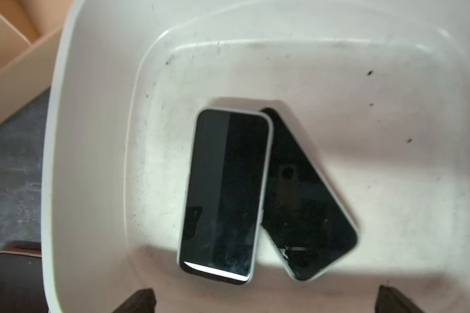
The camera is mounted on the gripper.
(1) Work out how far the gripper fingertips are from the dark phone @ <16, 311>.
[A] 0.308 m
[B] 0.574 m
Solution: [A]
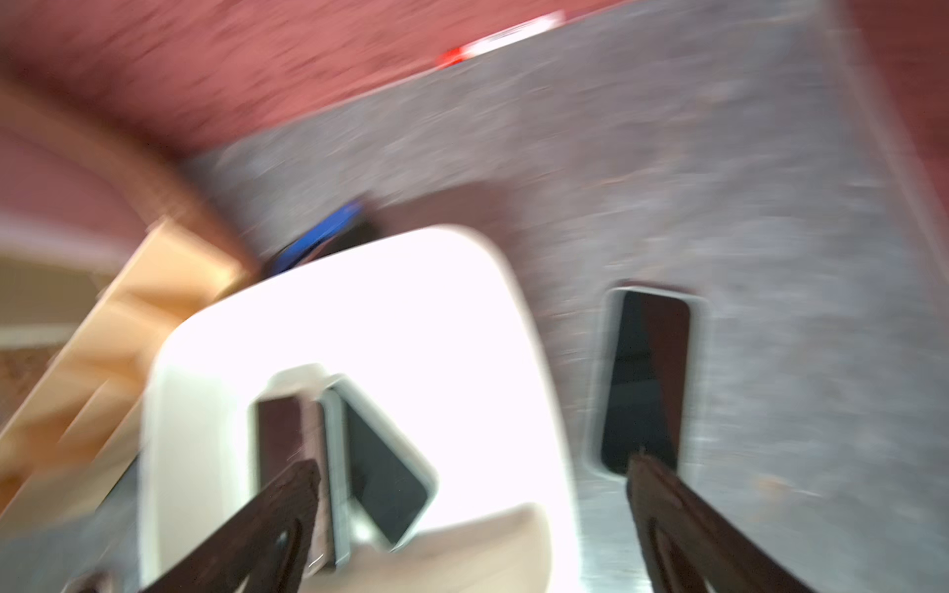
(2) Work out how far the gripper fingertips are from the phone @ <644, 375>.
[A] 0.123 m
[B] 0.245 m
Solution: [B]
